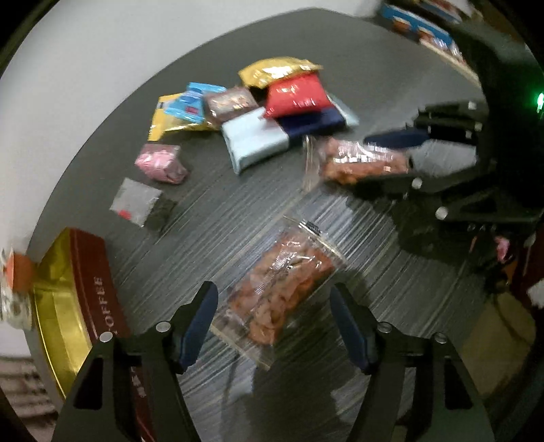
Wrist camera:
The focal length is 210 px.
closer to viewer the surface at <367, 218> vs the surface at <304, 384> = surface at <304, 384>
the surface at <413, 292> → the surface at <367, 218> length (centimeters) = 7.8
d_depth(the surface at <259, 101>, the surface at <207, 337>) (centimeters) = 5.8
sensor-to-surface at <413, 292> distance (centimeters) = 14.5
depth reading for the surface at <275, 175> (centimeters) = 18.7
depth at the surface at <425, 290> (centimeters) = 14.3
